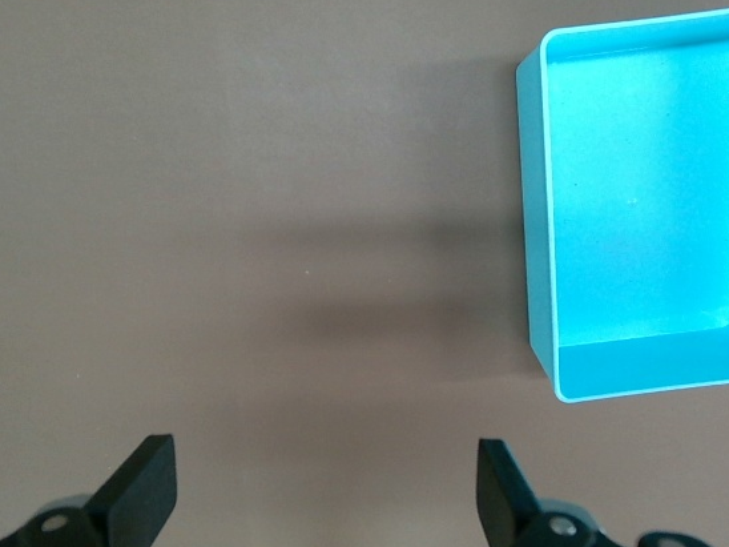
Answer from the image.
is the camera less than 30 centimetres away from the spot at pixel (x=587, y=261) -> no
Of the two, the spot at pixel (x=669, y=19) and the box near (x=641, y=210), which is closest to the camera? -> the spot at pixel (x=669, y=19)
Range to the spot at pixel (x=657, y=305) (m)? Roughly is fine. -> 0.55 metres
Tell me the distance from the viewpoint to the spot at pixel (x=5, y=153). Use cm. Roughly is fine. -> 51 centimetres
